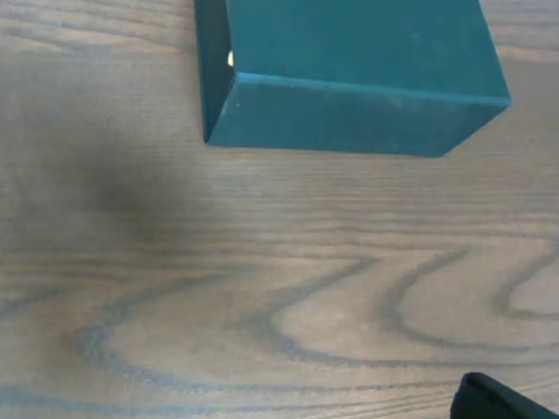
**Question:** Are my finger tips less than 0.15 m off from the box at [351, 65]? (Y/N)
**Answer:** N

